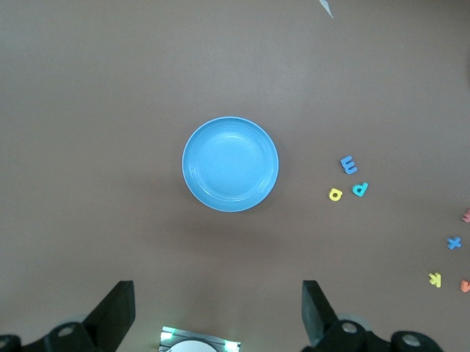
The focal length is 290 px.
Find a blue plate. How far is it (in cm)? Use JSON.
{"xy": [230, 160], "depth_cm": 59.9}
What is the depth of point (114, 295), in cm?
13.1
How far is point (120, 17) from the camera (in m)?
0.555
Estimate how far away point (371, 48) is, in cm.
55.5
